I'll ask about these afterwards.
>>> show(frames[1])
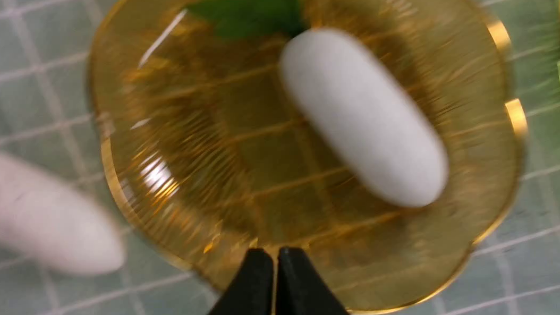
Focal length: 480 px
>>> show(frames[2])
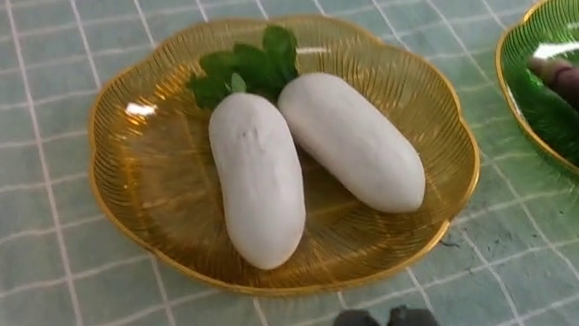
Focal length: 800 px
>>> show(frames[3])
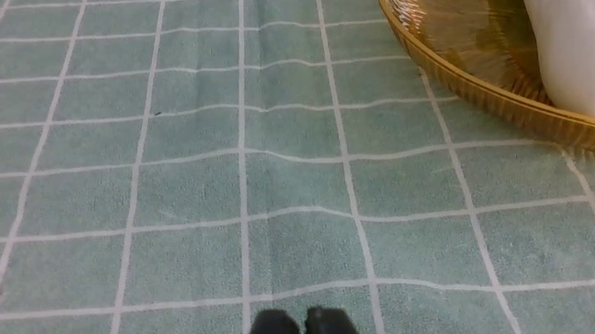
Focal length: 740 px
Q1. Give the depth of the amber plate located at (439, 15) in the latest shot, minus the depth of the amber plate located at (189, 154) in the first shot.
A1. 10.2 centimeters

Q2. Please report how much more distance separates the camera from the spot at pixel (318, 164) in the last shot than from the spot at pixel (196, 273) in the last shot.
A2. 4.8 centimeters

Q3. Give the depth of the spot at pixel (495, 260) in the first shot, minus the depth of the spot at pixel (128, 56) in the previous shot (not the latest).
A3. -29.0 centimeters

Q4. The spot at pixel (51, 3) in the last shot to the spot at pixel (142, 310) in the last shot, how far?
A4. 24.8 centimeters

